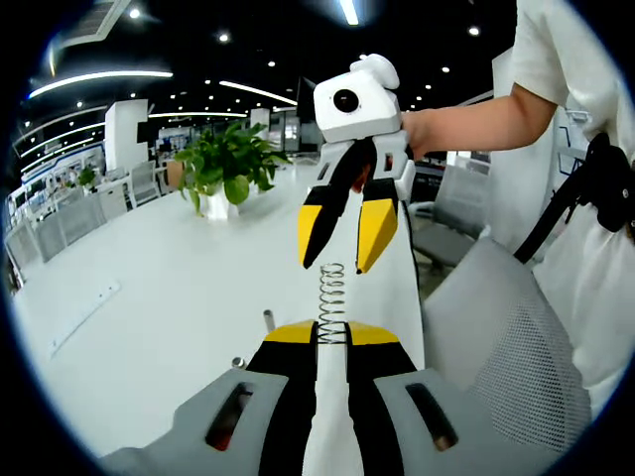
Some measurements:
Prompt: I'd like the distance from the camera to the spot at pixel x=338, y=226.
Response: 0.602 m

Prompt: From where this photo was taken, how far away is the spot at pixel x=398, y=127?
Response: 0.162 m

Prompt: Find the distance between the spot at pixel x=219, y=265 and the camera.
Response: 0.398 m

Prompt: farther from camera: the spot at pixel x=222, y=153 or the spot at pixel x=261, y=400?
Response: The spot at pixel x=222, y=153

